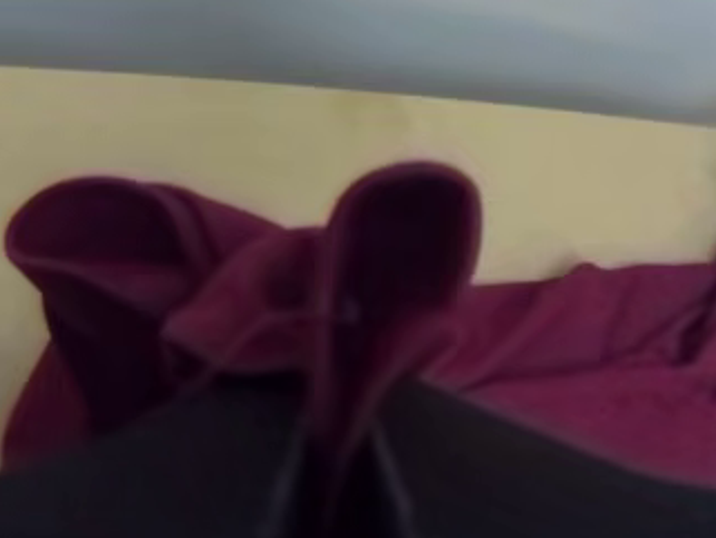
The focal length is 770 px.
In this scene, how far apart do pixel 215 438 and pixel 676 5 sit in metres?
0.65

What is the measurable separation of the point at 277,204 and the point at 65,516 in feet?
0.94

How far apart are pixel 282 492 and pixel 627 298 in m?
0.39

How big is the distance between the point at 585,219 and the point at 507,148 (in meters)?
0.07

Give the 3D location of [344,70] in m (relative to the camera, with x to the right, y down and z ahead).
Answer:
(-0.010, -0.156, 0.594)

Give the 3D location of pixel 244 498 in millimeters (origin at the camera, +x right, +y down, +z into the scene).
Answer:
(-8, 17, 56)

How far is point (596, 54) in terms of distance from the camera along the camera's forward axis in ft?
2.15

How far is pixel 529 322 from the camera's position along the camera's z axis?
1.186ft

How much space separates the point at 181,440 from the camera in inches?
2.74

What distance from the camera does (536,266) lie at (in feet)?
1.31

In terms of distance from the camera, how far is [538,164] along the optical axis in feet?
1.40

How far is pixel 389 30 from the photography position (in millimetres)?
551

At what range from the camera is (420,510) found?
0.05m

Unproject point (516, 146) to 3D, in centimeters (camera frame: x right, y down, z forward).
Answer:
(8.9, -6.7, 42.0)

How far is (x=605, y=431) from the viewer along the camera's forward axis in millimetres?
365

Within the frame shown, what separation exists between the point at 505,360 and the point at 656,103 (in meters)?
0.56

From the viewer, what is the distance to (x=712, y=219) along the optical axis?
0.51 meters
